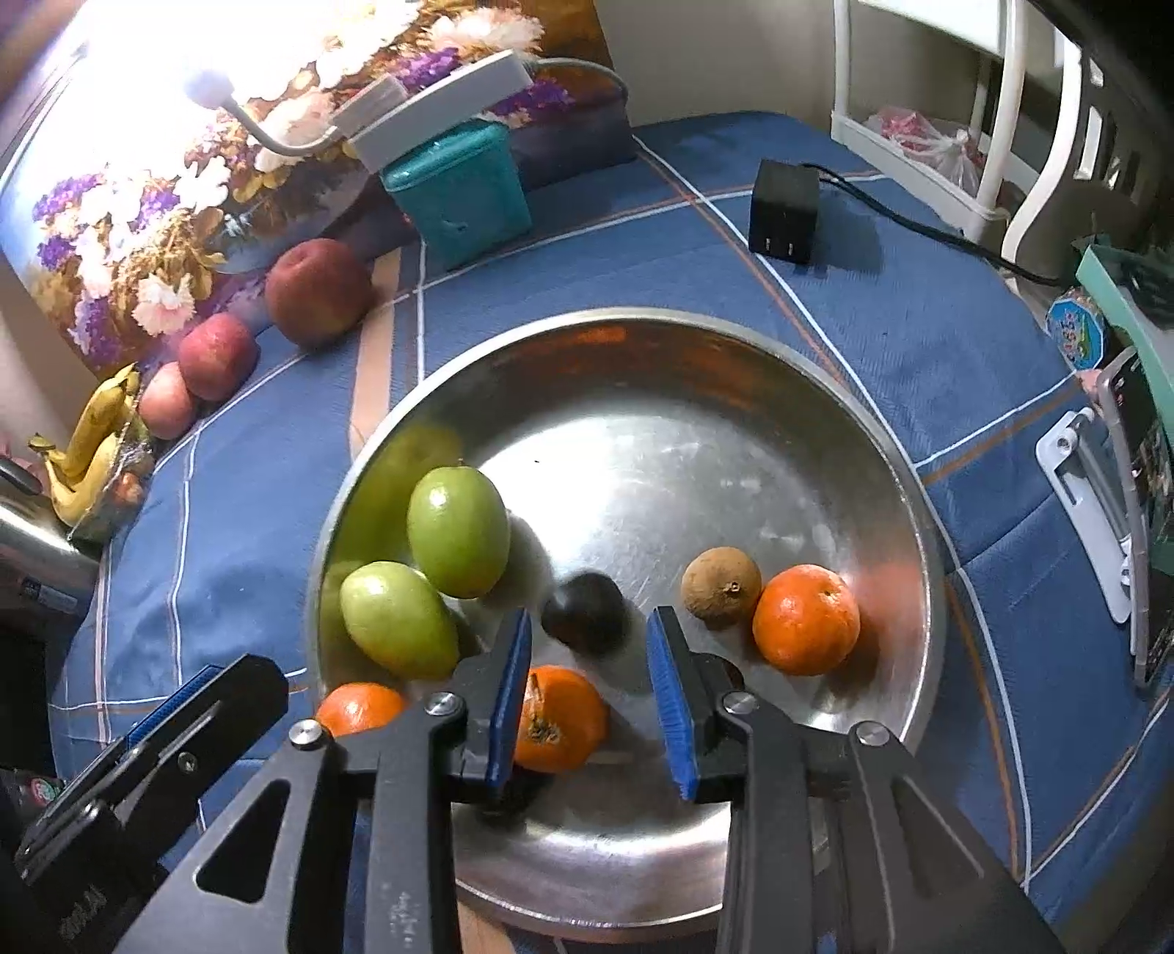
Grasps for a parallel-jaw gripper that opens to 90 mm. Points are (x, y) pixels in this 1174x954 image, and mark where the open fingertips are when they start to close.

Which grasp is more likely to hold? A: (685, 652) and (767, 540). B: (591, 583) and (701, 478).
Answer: A

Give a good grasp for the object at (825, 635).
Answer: [[723, 675], [807, 539]]

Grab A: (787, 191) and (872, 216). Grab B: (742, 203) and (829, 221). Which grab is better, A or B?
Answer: B

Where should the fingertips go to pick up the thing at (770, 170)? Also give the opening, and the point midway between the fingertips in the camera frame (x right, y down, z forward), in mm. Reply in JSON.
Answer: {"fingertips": [[737, 211], [831, 231]], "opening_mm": 58, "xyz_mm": [118, -168, 207]}

